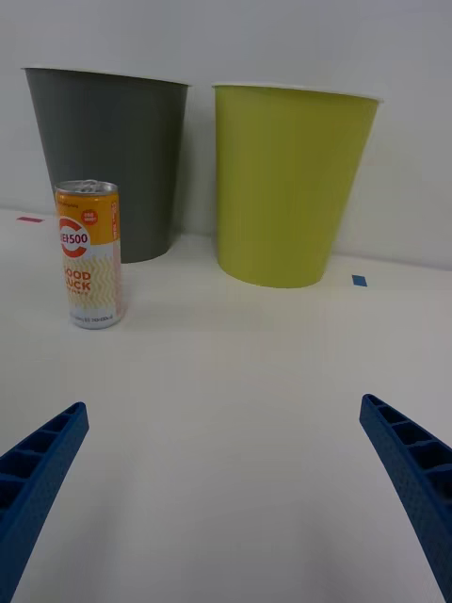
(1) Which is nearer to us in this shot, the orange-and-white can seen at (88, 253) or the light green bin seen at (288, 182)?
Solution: The orange-and-white can
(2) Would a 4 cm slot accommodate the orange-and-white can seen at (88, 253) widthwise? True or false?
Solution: False
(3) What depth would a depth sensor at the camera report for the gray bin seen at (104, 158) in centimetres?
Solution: About 43.9 cm
